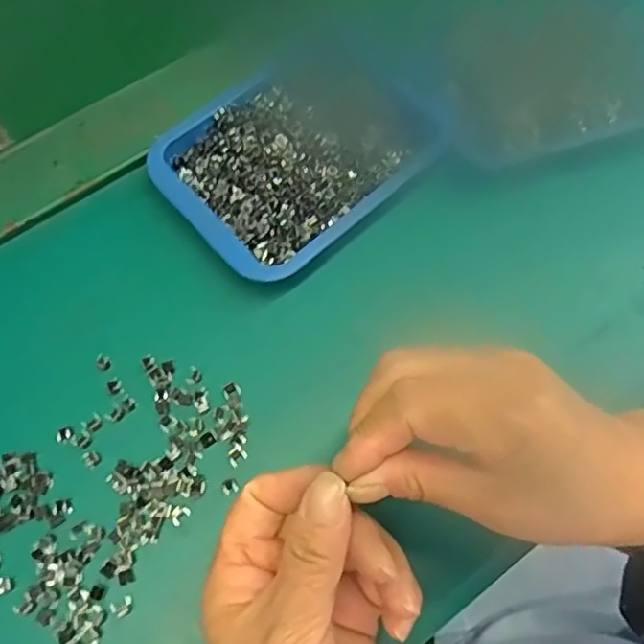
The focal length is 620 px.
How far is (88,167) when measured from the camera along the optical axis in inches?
14.53

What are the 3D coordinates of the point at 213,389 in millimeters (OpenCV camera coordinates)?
(-57, 35, 322)

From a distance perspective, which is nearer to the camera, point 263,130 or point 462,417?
point 462,417

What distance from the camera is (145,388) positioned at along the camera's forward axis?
323 mm

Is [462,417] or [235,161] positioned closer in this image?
[462,417]

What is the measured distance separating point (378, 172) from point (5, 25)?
0.28m

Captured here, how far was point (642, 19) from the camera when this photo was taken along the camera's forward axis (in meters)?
0.96

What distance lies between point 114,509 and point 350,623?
12.7 cm

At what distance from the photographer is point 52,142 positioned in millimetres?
371

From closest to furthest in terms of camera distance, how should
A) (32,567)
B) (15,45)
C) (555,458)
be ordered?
(555,458) → (32,567) → (15,45)

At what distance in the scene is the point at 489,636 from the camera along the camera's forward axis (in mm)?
405

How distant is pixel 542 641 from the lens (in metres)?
0.39

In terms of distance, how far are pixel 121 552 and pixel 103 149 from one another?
0.764 feet

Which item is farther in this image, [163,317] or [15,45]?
[15,45]

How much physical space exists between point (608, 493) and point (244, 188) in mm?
237

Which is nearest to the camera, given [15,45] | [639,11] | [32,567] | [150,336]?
[32,567]

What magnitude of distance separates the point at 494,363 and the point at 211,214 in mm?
190

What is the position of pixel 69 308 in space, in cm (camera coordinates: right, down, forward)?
(-13.9, -0.8, 34.0)

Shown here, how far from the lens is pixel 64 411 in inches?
12.49

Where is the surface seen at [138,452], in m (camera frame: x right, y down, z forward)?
(-0.092, 0.066, 0.310)

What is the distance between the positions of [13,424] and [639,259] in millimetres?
354

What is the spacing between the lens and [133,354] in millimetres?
329

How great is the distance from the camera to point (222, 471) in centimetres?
30.6
